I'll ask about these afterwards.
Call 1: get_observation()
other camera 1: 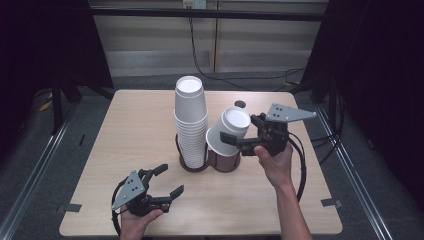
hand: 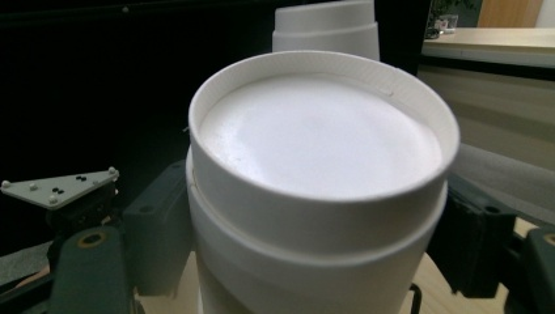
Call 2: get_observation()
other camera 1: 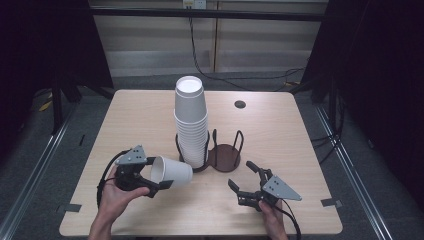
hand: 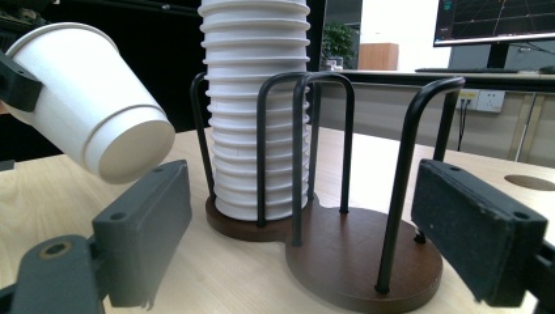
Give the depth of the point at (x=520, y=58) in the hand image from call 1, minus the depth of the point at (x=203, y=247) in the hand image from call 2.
92.0 centimetres.
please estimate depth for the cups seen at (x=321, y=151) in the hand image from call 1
7.4 centimetres.
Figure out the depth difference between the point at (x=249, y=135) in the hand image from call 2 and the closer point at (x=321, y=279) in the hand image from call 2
4.0 centimetres.
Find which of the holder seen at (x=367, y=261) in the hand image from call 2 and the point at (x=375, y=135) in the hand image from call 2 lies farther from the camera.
The point at (x=375, y=135) in the hand image from call 2.
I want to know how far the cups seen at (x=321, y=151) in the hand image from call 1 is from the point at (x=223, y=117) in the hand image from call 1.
3.0 centimetres.
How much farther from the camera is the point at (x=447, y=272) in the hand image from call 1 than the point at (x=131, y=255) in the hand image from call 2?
2.2 centimetres.
